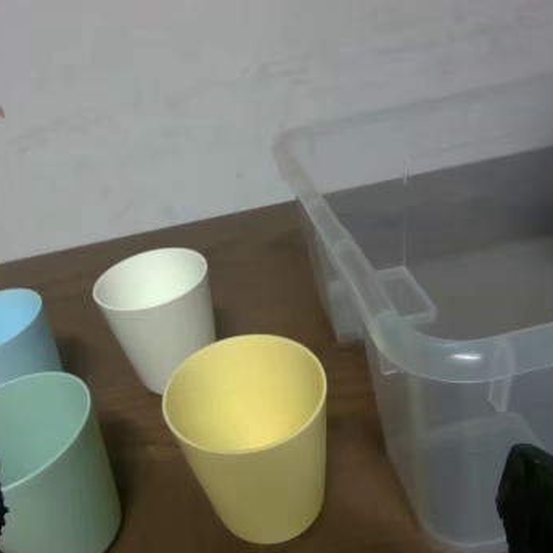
Question: State the distance between the gripper fingertips and the yellow cup at [245, 393]. Tell me briefly.
Answer: It measures 19 cm.

